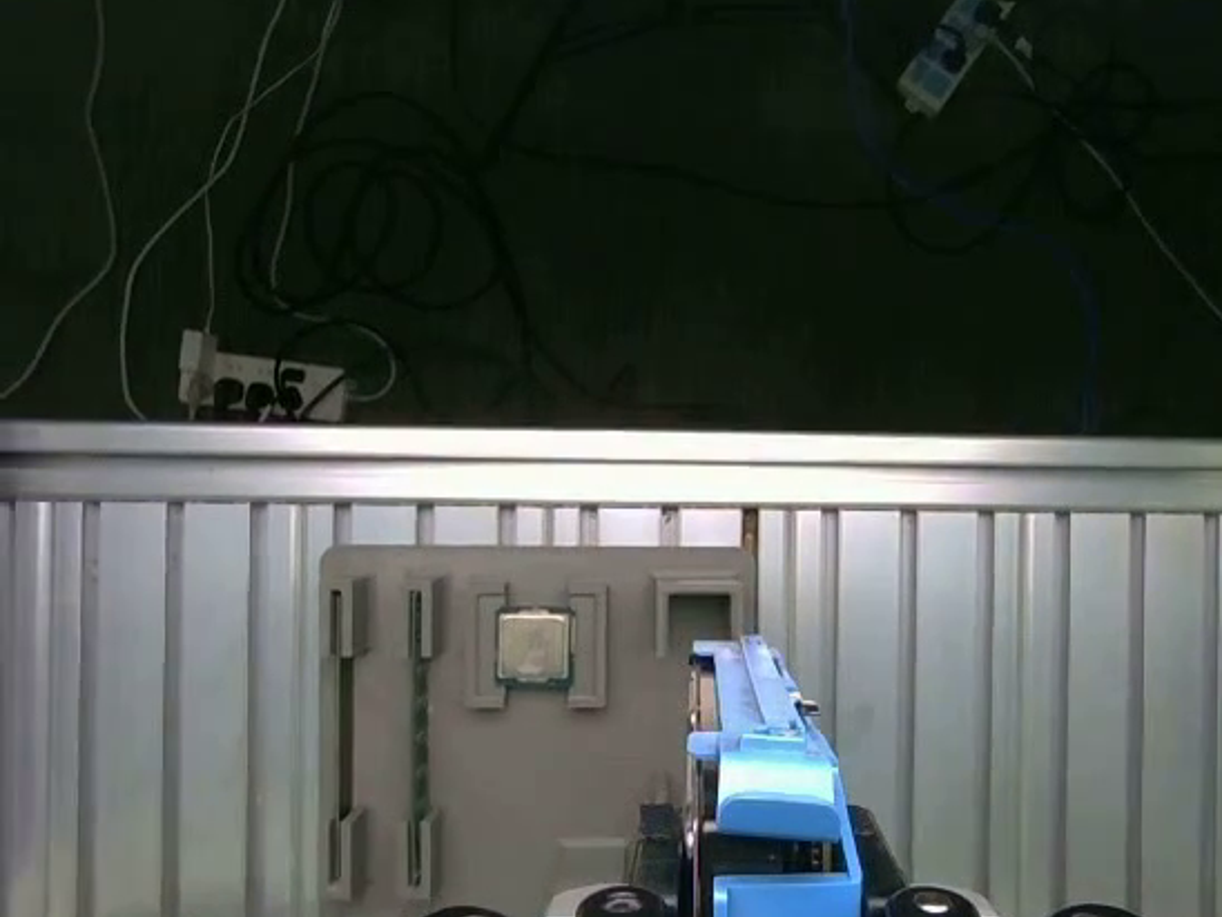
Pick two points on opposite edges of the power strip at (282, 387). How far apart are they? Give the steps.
True size ≈ 23.0 cm
Edge pixels: (179, 370), (346, 398)
Size in the image = sqrt((346 - 179)^2 + (398 - 370)^2) = 169 px
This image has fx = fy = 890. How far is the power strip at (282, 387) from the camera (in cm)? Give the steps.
Depth = focal length * true size / size in the image = 890 * 23.0 / 169 = 121.1 cm
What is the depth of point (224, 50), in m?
1.224
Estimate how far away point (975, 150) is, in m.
1.272
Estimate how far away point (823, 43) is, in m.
1.259
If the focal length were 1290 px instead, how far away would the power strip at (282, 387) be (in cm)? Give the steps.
Depth = focal length * true size / size in the image = 1290 * 23.0 / 169 = 175.6 cm
